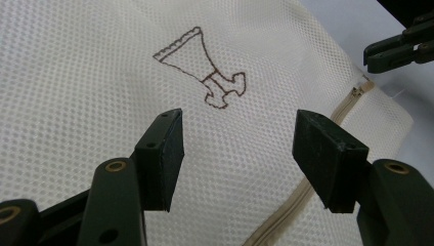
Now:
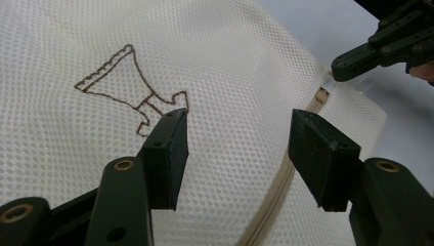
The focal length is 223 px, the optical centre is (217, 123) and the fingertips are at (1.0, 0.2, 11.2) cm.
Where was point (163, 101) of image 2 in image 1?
[224, 79]
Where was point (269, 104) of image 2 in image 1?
[311, 94]
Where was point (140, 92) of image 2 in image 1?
[205, 69]
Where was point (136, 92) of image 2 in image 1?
[202, 68]
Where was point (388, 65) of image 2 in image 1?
[424, 61]
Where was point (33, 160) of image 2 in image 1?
[117, 113]
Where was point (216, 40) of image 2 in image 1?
[266, 33]
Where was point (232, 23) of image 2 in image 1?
[279, 19]
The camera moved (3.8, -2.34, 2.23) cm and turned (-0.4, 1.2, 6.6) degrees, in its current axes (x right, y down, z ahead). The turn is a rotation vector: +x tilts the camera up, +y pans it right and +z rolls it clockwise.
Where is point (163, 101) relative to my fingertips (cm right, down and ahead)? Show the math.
Same point in image 1: (224, 79)
Lens distortion: small
Without the rotation = (224, 79) rotated by (0.4, -1.2, -6.6) degrees = (214, 77)
Shift in x = 214 - 163 = 51 px
Pixels from centre = 214 - 217 = -3 px
Depth = (focal length * move right - pixels from centre * move ahead) / shift = (223 * 3.8 - (-3) * 2.23) / 51 = (847.4 - (-6.69)) / 51 = 854.09 / 51 = 16.7 cm
Right of the camera = (x - centre x) * depth / focal length = (163 - 217) * 16.7 / 223 = -4.0 cm
Down from the camera = (y - centre y) * depth / focal length = (101 - 123) * 16.7 / 223 = -1.6 cm
Offset = (right, down, depth) - fingertips = (-4.0, -1.6, 16.7) - (1.0, 0.2, 11.2) = (-5.0, -1.8, 5.5) cm
Is that point where the fingertips would close? no
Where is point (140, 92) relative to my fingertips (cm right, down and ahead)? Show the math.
Same point in image 1: (205, 69)
Lens distortion: small
Without the rotation = (205, 69) rotated by (0.4, -1.2, -6.6) degrees = (194, 69)
Shift in x = 194 - 140 = 54 px
Pixels from centre = 194 - 217 = -23 px
Depth = (focal length * move right - pixels from centre * move ahead) / shift = (223 * 3.8 - (-23) * 2.23) / 54 = (847.4 - (-51.29)) / 54 = 898.69 / 54 = 16.6 cm
Right of the camera = (x - centre x) * depth / focal length = (140 - 217) * 16.6 / 223 = -5.7 cm
Down from the camera = (y - centre y) * depth / focal length = (92 - 123) * 16.6 / 223 = -2.3 cm
Offset = (right, down, depth) - fingertips = (-5.7, -2.3, 16.6) - (1.0, 0.2, 11.2) = (-6.7, -2.5, 5.4) cm
Is that point where the fingertips would close? no
